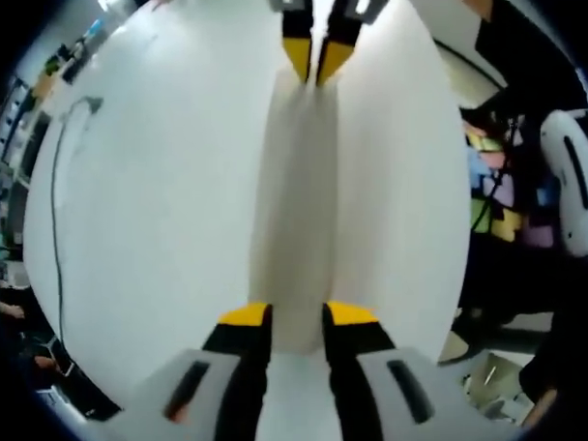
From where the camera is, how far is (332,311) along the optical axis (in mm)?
94

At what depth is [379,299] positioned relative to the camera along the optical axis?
148 mm

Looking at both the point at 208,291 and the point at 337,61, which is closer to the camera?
the point at 337,61

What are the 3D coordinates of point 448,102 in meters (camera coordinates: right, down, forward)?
(0.201, -0.153, 0.171)

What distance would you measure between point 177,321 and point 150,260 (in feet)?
0.21

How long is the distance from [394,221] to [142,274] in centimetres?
24.2

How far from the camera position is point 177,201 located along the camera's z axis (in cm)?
16.3

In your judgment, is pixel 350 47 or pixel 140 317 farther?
pixel 140 317

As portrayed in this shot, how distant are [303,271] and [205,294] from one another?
9.0cm

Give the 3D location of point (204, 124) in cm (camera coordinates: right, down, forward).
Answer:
(-9.1, -9.6, 17.2)

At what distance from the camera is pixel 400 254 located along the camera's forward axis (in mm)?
153

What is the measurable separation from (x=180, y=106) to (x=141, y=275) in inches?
7.36

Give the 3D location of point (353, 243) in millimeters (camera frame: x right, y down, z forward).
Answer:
(47, 18, 155)

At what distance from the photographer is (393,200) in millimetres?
158

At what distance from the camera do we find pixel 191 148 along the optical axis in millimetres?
169

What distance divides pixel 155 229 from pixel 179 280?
0.179 ft

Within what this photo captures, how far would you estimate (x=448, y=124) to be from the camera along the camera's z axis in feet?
0.55

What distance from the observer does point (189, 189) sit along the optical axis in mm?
164

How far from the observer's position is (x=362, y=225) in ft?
0.51

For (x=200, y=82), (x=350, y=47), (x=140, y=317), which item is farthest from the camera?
(x=200, y=82)

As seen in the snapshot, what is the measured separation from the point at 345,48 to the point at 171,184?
0.19 m

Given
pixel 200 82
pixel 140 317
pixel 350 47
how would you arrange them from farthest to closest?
pixel 200 82 > pixel 140 317 > pixel 350 47

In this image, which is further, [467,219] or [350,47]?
[467,219]
